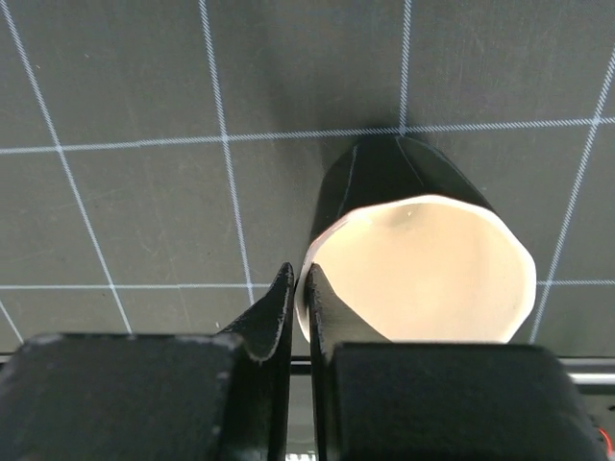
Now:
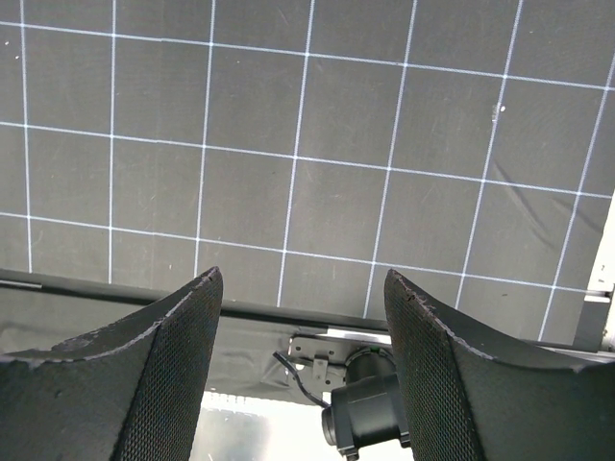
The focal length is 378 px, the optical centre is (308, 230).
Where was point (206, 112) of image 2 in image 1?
[213, 73]
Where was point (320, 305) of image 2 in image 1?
hidden
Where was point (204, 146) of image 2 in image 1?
[225, 138]
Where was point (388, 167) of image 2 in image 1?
[591, 119]
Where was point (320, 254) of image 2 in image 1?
hidden
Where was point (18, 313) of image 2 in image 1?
hidden
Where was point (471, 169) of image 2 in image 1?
out of view
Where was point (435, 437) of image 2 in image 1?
on the gripper
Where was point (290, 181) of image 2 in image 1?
hidden
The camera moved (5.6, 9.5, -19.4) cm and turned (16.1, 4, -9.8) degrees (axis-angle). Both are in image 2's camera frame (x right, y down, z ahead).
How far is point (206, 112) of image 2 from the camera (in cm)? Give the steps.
Match in image 1: (213, 73)
Lens distortion: small
Without the rotation = (213, 73) rotated by (-16.1, -4, 9.8) degrees = (211, 170)
Disparity in y = 170 − 112 = 58 px
Pixels from centre = 170 − 230 = -60 px
Depth = (focal length × move down − pixels from centre × move ahead) ÷ disparity = (378 × 9.5 − (-60) × (-19.4)) ÷ 58 = (3591 − 1164) ÷ 58 = 2427 ÷ 58 = 41.8 cm
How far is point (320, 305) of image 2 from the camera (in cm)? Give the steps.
Match in image 1: hidden, so can't triangulate
Estimated depth ≈ 45.2 cm
